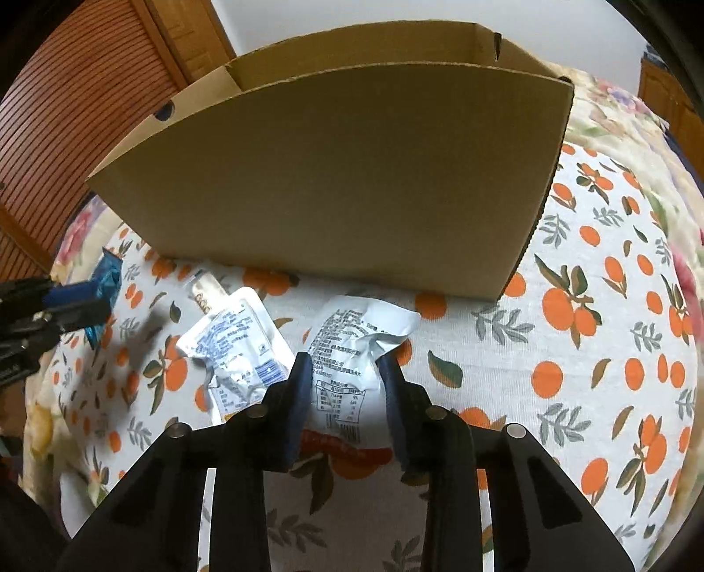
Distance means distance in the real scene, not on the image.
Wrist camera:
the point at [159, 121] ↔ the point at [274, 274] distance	215 millimeters
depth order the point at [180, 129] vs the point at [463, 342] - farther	the point at [463, 342]
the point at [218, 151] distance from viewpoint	90 millimeters
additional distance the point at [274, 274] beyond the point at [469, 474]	136 millimeters
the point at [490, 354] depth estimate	127 millimeters
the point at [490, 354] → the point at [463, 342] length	17 millimeters
